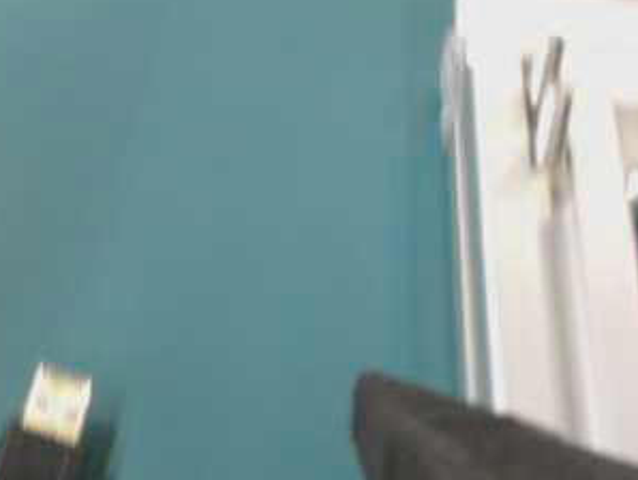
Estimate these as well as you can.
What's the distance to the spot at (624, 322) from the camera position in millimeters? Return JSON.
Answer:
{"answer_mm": 255}
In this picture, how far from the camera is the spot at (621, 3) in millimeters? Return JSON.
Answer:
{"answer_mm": 316}
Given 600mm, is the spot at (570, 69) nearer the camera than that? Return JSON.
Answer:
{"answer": true}
